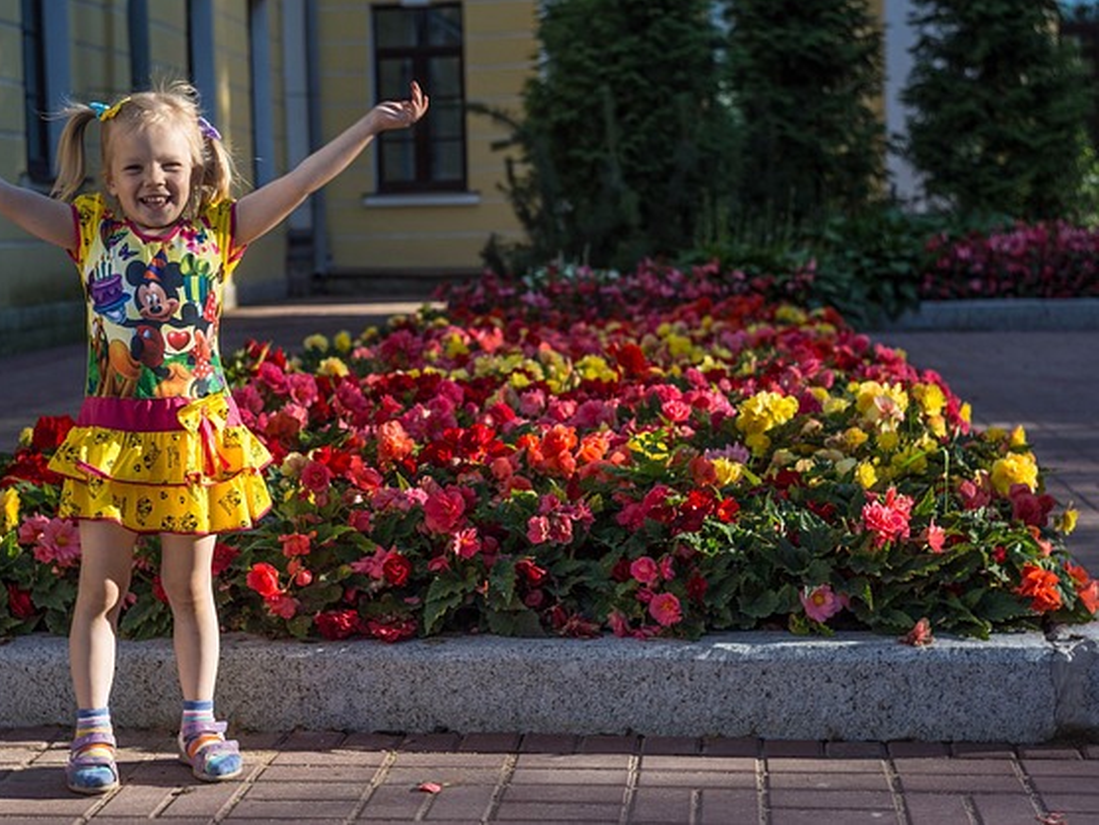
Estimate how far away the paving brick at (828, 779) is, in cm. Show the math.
Opposite edges: (768, 778), (888, 782)
Real span ≈ 24.0 cm
Span in the image = √((888 - 768)² + (782 - 778)²) = 120 px
Focal length ≈ 2080 px
Depth = focal length · real span / span in the image = 2080 · 24.0 / 120 = 416.0 cm
